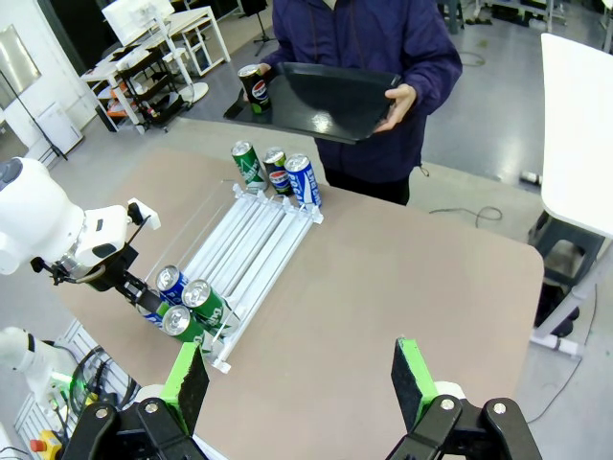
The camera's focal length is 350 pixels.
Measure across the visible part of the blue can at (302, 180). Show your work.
True size ≈ 11.3 cm
Endpoints: (294, 155), (311, 204)
Apparent size = √((311 − 294)² + (204 − 155)²) = 52 px
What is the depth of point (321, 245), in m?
0.728
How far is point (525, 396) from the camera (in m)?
1.072
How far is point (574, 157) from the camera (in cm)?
58.1
